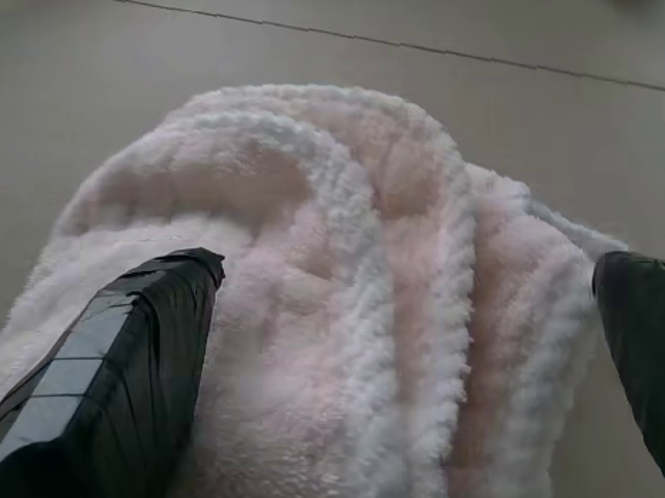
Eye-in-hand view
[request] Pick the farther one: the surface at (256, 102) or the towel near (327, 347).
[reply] The surface at (256, 102)
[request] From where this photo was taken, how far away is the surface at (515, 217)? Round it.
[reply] 11 centimetres
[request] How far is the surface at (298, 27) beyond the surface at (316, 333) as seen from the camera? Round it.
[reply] 14 centimetres
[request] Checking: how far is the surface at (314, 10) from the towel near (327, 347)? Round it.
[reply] 19 centimetres
